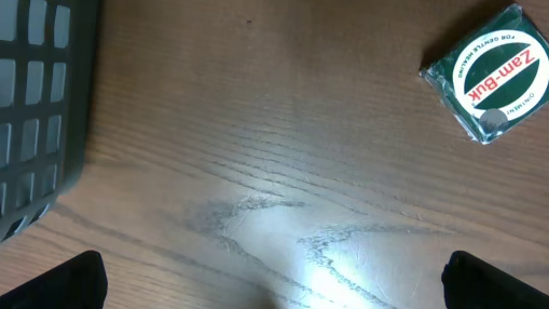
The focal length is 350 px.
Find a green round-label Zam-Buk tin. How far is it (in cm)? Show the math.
Location: (502, 74)
Endpoints: (470, 36), (528, 116)
Apparent size = √((528 − 470)² + (116 − 36)²) = 99 px
True size ≈ 6.1 cm
Distance = focal length × true size ÷ apparent size = 350 × 6.1 ÷ 99 = 21.6 cm
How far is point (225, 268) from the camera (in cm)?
29.7
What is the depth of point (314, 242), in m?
0.279
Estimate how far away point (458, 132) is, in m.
0.247
